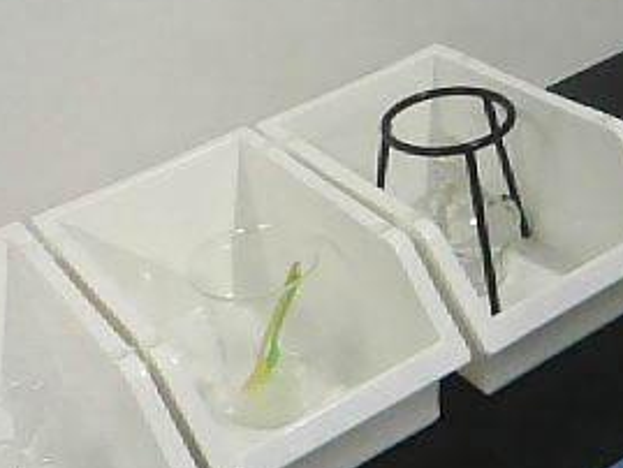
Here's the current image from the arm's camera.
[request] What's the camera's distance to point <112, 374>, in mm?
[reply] 576
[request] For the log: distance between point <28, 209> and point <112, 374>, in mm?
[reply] 226
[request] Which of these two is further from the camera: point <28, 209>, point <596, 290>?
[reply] point <28, 209>
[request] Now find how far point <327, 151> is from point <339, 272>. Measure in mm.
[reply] 129
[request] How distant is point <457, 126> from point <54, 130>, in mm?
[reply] 261
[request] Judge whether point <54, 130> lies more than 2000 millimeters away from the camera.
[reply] Nope
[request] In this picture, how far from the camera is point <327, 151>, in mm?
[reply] 766
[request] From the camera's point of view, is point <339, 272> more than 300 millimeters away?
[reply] Yep
